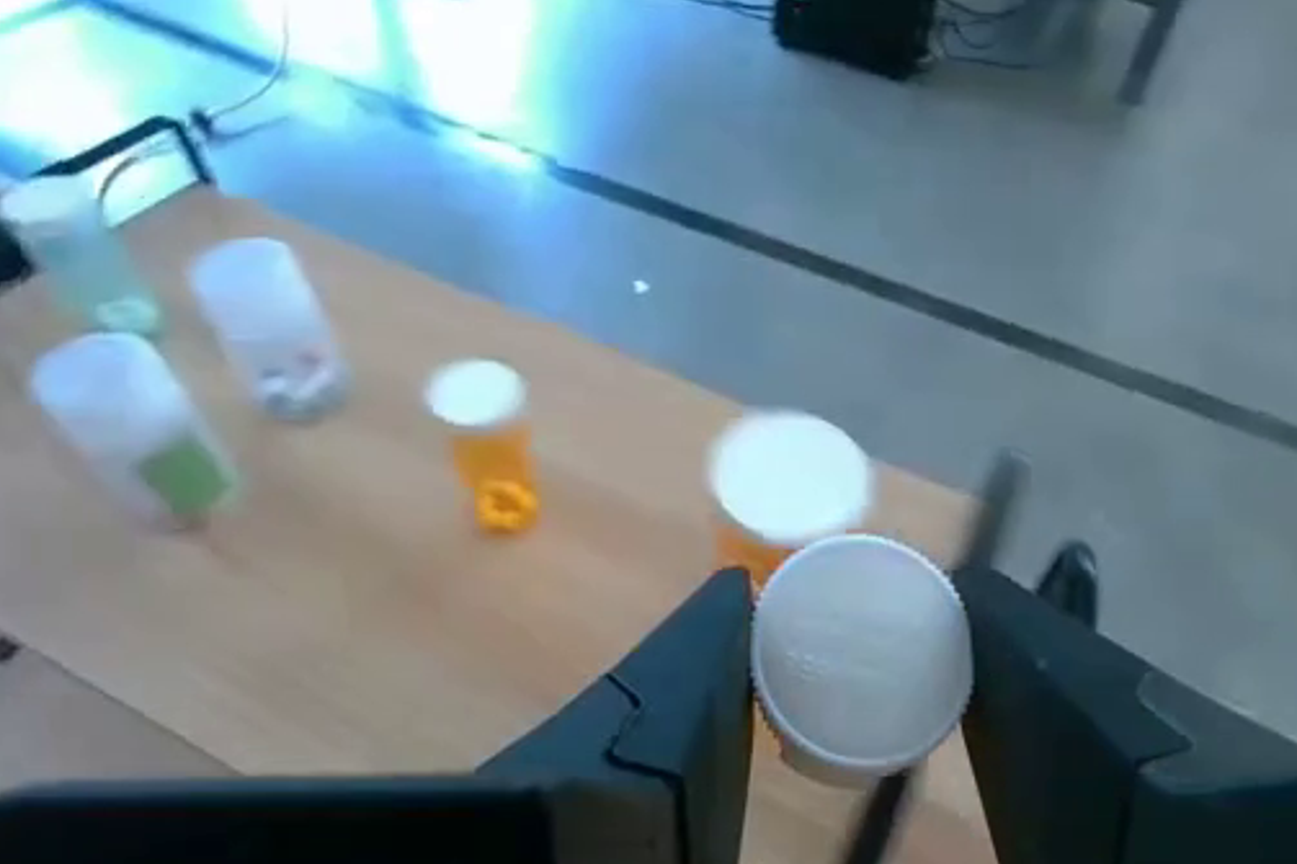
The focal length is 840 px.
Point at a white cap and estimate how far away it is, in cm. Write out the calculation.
Pixel: (862, 648)
Opposite edges: (759, 698), (963, 611)
Apparent size = √((963 - 759)² + (698 - 611)²) = 222 px
True size ≈ 2.5 cm
Distance from the camera = focal length × true size / apparent size = 840 × 2.5 / 222 = 9.5 cm
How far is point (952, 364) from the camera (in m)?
1.645
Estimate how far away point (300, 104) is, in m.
2.039
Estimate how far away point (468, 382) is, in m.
0.251
